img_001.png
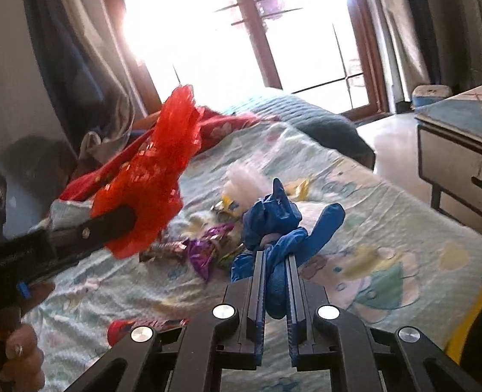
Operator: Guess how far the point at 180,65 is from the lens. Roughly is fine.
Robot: Looks like 1595 millimetres.
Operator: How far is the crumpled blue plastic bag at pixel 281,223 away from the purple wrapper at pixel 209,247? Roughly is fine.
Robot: Somewhere around 161 millimetres.
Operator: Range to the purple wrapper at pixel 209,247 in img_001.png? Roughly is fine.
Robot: It's roughly 287 millimetres from the lens.
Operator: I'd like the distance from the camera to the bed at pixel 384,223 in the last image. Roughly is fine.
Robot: It's about 244 millimetres away.
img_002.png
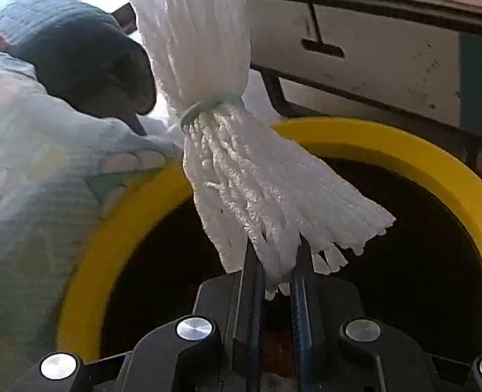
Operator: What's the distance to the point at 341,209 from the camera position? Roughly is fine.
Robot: 120 millimetres.
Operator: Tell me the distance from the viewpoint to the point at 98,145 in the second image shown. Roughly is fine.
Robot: Maybe 296 millimetres.
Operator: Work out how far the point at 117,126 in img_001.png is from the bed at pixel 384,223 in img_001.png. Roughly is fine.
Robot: Somewhere around 1391 millimetres.
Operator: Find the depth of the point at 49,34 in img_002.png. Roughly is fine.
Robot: Roughly 834 millimetres.
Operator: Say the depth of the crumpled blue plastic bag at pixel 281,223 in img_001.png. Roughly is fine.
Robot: Estimated at 143 millimetres.
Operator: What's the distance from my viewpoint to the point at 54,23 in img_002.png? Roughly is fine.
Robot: The camera is 852 millimetres from the point at 54,23 in img_002.png.
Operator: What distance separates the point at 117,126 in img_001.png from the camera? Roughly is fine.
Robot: Depth: 1287 millimetres.
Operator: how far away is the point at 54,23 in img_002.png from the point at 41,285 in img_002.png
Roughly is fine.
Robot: It comes to 790 millimetres.
